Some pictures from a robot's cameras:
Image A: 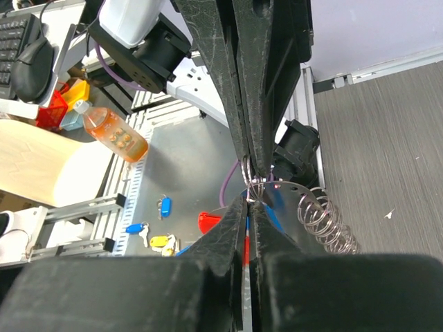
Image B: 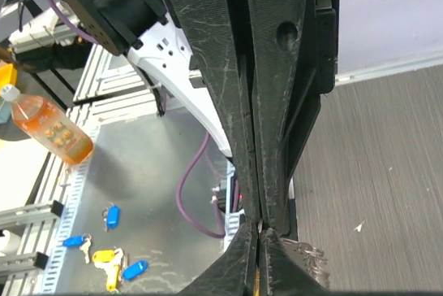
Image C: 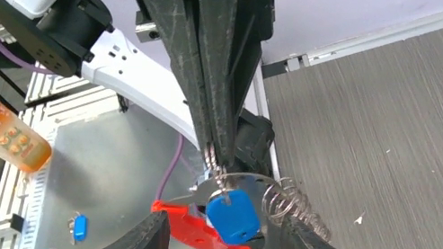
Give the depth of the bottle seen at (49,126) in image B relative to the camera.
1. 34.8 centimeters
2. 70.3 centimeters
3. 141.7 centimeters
2. 70.3 centimeters
